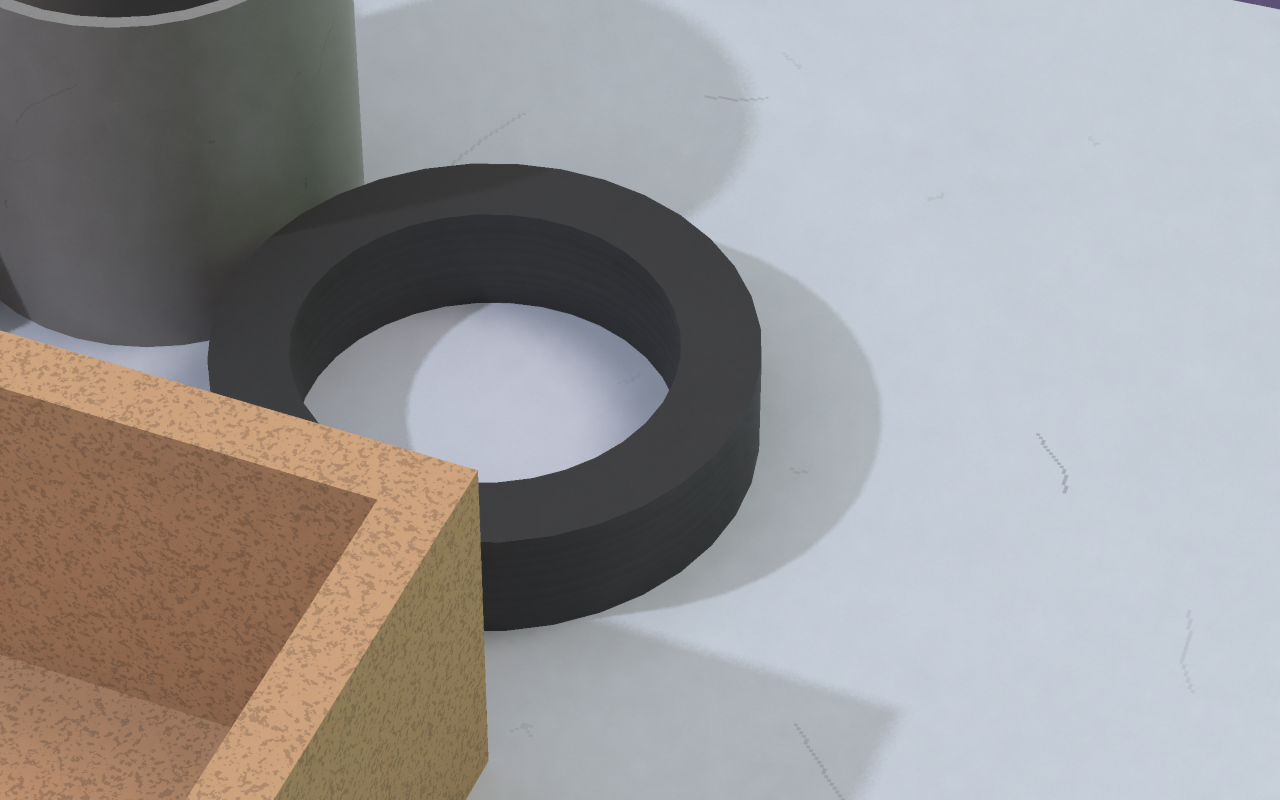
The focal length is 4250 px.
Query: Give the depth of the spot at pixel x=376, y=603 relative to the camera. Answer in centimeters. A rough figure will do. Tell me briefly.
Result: About 70 cm from the camera.
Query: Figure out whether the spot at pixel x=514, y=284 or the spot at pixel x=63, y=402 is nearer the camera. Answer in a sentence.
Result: I'd say the spot at pixel x=63, y=402.
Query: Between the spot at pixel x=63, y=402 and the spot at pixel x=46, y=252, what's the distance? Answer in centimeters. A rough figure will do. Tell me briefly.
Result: Close to 11 cm.
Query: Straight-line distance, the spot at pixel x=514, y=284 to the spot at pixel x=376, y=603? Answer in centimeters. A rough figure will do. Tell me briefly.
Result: 17 cm or so.
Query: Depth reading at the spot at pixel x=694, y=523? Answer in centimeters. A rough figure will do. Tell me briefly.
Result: Looks like 81 cm.
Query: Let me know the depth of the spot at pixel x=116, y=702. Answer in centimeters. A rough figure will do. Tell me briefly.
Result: Close to 78 cm.
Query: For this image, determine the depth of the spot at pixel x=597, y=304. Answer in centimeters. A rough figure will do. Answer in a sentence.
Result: The depth is 86 cm.
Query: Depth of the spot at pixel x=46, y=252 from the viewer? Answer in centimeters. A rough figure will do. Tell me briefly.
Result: Close to 85 cm.
